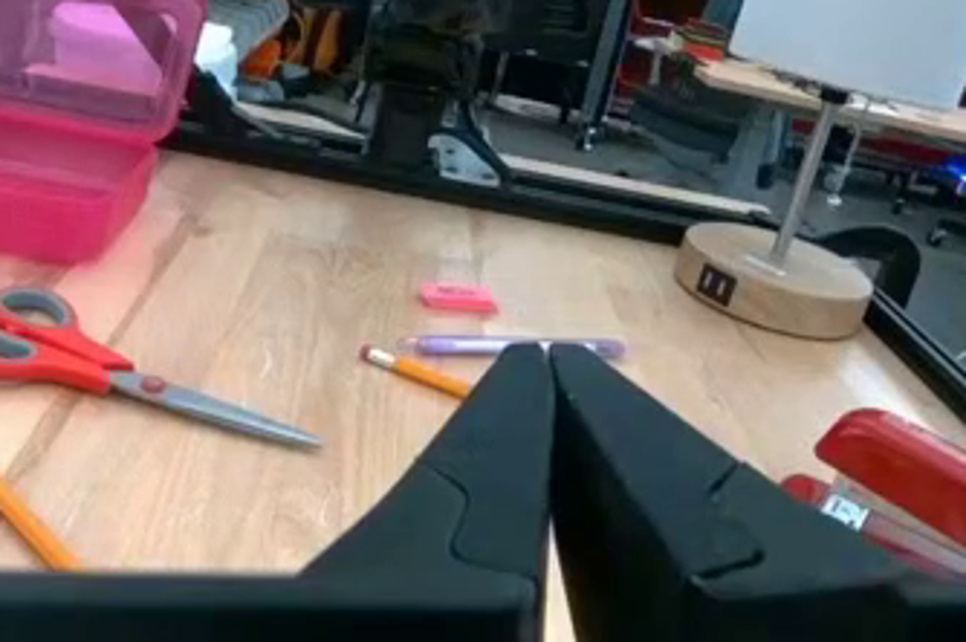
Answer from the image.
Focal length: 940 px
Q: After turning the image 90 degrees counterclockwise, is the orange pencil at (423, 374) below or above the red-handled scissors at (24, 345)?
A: above
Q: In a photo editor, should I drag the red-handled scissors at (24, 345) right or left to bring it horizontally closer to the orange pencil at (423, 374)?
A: right
